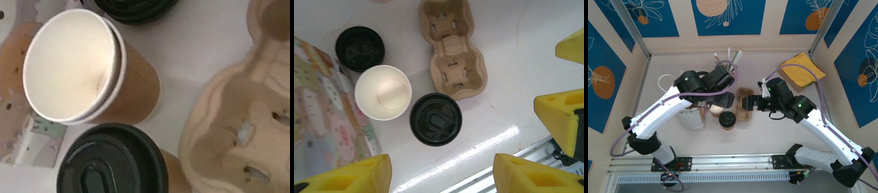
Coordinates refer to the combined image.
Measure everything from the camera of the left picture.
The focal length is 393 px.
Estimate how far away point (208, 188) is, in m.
0.276
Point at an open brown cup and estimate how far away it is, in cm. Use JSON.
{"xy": [73, 67], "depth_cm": 34.9}
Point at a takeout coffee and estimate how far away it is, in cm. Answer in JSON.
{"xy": [112, 185], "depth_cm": 25.6}
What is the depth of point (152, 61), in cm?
37.7
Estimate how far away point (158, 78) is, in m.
0.369
